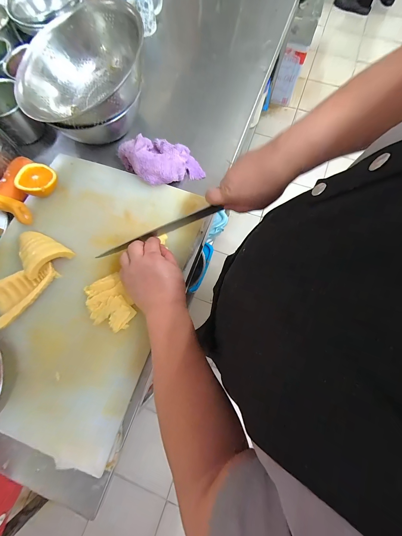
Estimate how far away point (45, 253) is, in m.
0.377
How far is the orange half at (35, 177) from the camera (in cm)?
43.7
